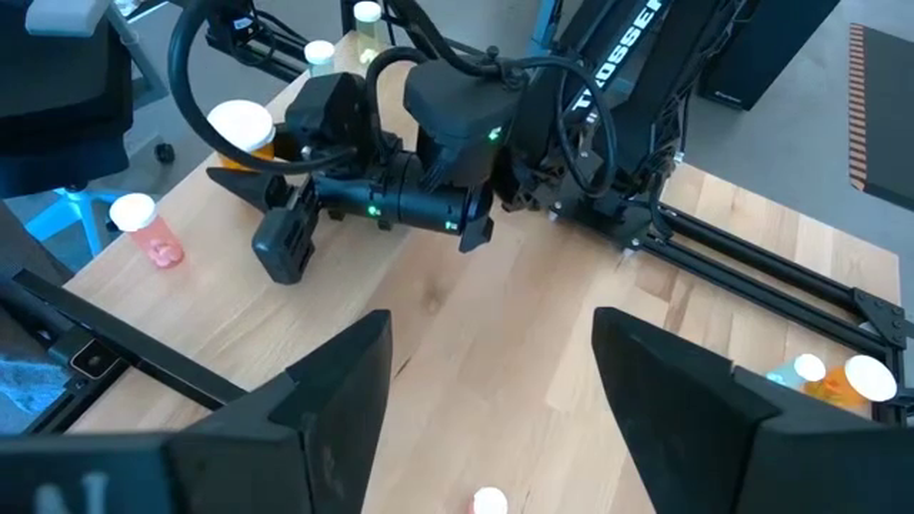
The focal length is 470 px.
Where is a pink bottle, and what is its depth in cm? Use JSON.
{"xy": [137, 220], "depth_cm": 31.1}
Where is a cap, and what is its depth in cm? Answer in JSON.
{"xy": [239, 119], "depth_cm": 35.2}
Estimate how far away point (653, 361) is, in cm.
8.1
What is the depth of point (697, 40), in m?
0.38
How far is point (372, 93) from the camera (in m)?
0.31
